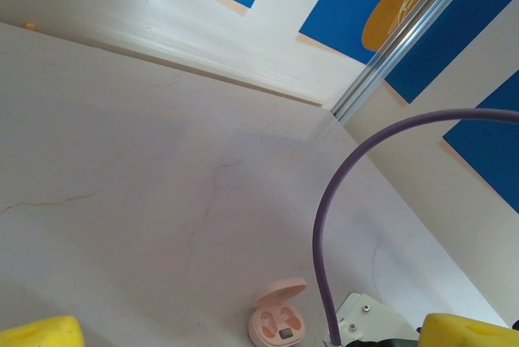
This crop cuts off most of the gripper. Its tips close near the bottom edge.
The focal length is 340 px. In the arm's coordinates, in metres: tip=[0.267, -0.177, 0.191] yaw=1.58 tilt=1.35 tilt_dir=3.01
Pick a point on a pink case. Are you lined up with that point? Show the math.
Pink case: at (277, 317)
Spot straight below the gripper: below the image
Error right in the image ≈ 0.121 m
Error up in the image ≈ 0.122 m
Image right, in the arm's axes = (cos(yaw), sin(yaw)) = (cos(1.58), sin(1.58)) = (-0.009, 1.000)
Image up, in the arm's axes = (-sin(yaw), cos(yaw)) = (-1.000, -0.009)
Move = error right × image right + error up × image up = 0.121 × (-0.009, 1.000) + 0.122 × (-1.000, -0.009) = (-0.123, 0.120) m
Target = tip + move = (0.267, -0.177) + (-0.123, 0.120) = (0.144, -0.057) m
Distance to move = √((-0.123)² + 0.120²) = 0.172 m
Lined up (within 0.02 m)? 0.172 ≥ 0.02, so no
